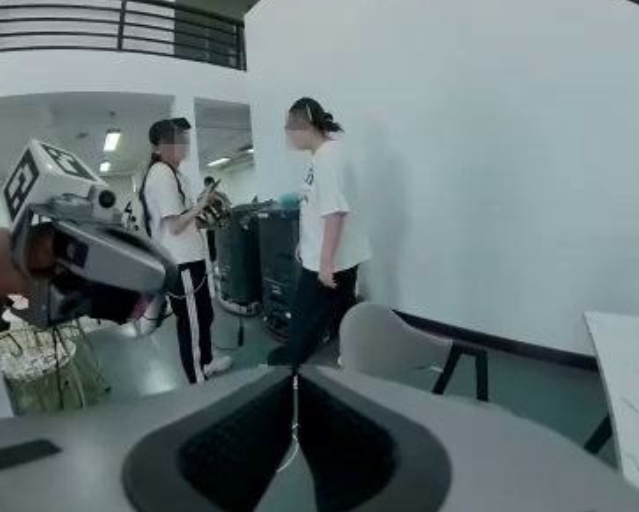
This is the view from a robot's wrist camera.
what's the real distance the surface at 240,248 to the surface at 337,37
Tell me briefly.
Looks like 217 centimetres.
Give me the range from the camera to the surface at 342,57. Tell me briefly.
I'd say 203 centimetres.
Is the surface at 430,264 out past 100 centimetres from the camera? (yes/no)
yes
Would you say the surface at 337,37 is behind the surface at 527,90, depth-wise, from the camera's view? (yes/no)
yes
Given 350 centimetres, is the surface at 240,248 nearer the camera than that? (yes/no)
yes
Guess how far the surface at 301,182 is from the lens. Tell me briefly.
Approximately 272 centimetres.
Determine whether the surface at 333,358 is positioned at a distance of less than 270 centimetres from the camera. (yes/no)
yes
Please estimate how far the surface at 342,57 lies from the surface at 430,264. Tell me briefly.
Looks like 194 centimetres.
